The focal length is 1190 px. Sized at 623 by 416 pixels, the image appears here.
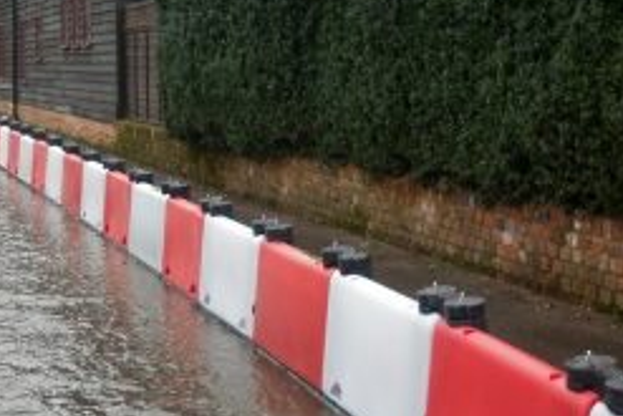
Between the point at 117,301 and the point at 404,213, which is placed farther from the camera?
the point at 404,213

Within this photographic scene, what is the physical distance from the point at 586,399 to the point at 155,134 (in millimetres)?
13436

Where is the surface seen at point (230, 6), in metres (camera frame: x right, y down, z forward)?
(-0.89, -2.24, 13.10)

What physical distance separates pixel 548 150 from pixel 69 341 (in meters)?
3.27

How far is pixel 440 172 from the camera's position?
9437mm

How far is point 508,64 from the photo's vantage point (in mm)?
8296

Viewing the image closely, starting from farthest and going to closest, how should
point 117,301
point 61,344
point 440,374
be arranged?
1. point 117,301
2. point 61,344
3. point 440,374

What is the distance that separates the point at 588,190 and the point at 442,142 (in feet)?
5.86

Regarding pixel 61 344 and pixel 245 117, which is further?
pixel 245 117

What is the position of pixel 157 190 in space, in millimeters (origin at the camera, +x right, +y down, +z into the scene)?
(-1260, -143, 9676)

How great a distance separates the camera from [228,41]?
13188 millimetres

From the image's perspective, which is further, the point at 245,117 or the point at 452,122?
the point at 245,117

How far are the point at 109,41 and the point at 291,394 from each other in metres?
15.3

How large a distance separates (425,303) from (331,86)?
6.03m

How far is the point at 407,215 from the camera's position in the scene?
32.9ft

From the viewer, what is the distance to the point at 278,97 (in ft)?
39.5

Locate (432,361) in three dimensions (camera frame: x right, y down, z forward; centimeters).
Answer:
(47, 61, 487)

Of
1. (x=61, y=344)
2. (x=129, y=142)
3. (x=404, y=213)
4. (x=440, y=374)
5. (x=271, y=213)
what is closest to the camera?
(x=440, y=374)

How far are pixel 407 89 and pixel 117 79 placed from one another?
1111 centimetres

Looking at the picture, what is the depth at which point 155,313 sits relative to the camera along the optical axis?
786 cm

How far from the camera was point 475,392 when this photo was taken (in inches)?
177

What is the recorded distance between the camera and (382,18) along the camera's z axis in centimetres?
988

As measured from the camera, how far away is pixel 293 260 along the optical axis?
6.58 metres
